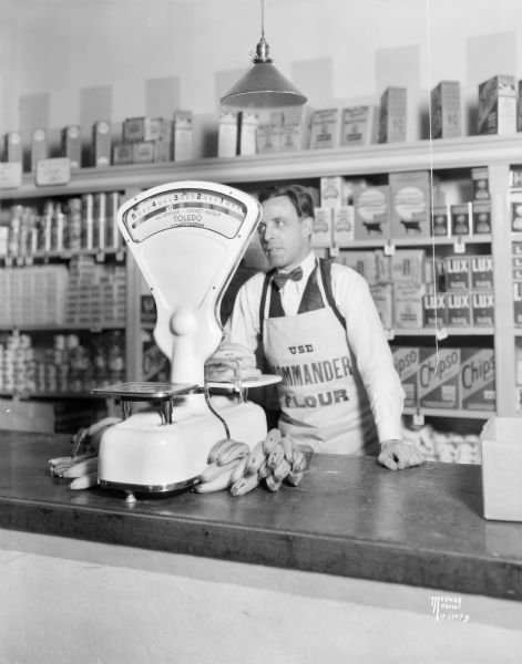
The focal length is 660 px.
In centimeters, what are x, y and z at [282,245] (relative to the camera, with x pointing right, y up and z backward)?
(7, 29, -221)

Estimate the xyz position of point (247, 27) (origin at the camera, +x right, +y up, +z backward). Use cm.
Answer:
(-8, 180, -390)

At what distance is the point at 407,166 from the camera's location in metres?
3.28

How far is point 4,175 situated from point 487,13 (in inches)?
115

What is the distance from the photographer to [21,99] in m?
4.46

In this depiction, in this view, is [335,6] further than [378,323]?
Yes

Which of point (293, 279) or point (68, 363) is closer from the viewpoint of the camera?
point (293, 279)

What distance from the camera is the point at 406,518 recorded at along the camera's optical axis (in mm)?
1021

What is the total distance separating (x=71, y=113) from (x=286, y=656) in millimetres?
4118

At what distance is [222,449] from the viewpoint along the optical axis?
3.92ft

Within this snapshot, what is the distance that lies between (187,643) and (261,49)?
2043 millimetres

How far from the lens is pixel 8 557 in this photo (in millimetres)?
1217

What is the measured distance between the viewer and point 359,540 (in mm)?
921

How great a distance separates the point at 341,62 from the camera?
3725 mm

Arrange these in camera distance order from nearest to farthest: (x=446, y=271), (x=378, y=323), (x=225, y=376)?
(x=225, y=376), (x=378, y=323), (x=446, y=271)

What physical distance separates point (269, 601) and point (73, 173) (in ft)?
11.1

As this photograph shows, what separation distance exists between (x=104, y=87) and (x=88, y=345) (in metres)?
1.68

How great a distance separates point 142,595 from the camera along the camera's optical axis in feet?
3.60

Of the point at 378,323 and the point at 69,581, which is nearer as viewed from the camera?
the point at 69,581

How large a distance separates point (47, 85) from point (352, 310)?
3.29 metres

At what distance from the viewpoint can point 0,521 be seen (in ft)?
3.84

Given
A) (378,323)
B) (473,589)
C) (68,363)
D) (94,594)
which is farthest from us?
(68,363)

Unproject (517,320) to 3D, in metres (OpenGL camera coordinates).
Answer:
(1.22, 0.06, -3.15)
